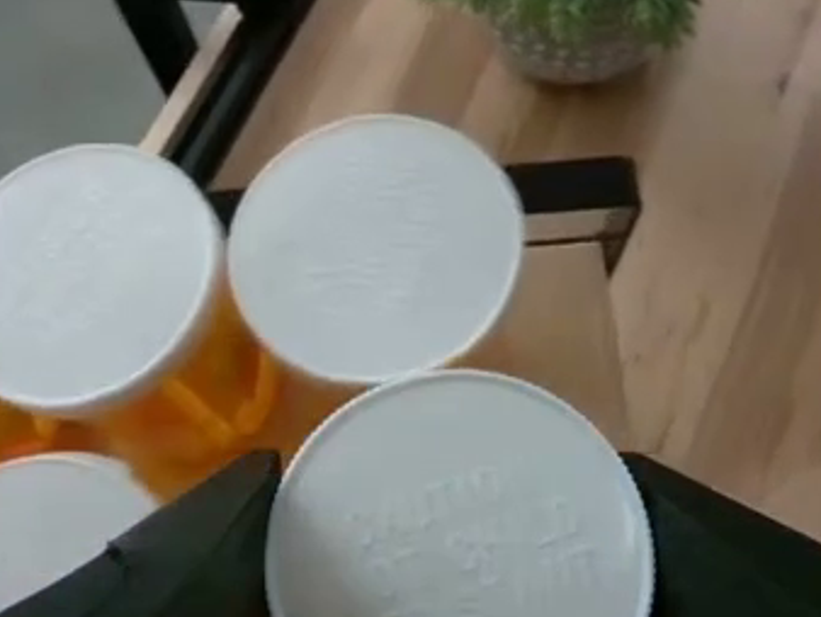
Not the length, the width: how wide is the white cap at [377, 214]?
4.0 centimeters
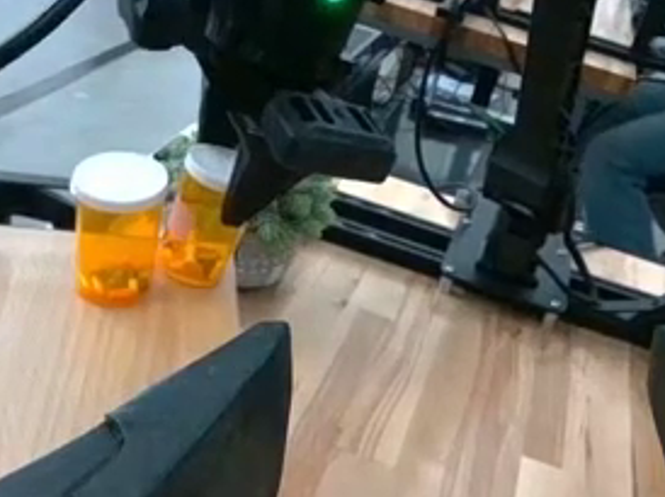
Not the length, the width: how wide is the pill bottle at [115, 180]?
4.0 centimeters
